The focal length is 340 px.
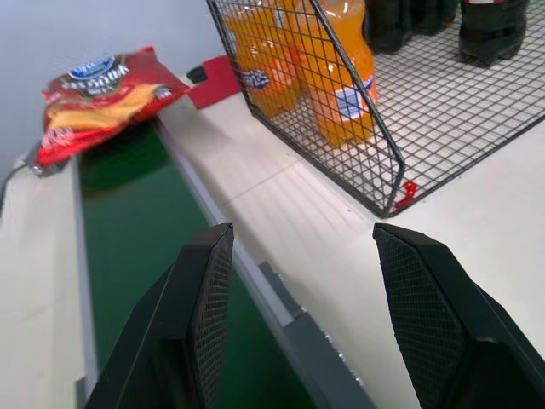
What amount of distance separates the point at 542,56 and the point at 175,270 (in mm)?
452

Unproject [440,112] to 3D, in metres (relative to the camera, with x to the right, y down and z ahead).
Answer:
(0.171, -0.095, 0.339)

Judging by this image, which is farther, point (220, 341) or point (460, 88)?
point (460, 88)

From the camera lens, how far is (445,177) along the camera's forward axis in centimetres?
28.1

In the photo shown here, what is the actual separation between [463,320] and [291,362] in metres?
0.085

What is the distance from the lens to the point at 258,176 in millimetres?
363

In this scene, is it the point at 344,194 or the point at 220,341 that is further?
the point at 344,194

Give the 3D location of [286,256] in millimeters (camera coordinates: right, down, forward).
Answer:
(12, 41, 278)

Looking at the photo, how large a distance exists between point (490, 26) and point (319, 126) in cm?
19.9

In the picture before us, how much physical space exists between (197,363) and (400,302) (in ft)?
0.170

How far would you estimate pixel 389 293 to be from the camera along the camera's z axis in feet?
0.309

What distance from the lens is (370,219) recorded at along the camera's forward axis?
277mm

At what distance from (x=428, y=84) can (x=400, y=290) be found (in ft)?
1.193

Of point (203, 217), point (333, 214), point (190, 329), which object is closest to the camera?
point (190, 329)

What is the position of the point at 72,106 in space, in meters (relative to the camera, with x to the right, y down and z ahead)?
(-0.198, -0.099, 0.329)

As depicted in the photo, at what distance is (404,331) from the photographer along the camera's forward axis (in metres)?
0.081

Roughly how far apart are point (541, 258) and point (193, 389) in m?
0.240

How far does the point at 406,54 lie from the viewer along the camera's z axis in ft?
1.447

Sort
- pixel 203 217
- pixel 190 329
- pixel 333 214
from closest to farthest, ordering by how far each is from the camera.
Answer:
pixel 190 329
pixel 203 217
pixel 333 214

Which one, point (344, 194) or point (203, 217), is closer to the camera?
point (203, 217)

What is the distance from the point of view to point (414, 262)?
3.02 inches

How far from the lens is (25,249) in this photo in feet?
1.305

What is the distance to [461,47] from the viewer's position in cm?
37.0
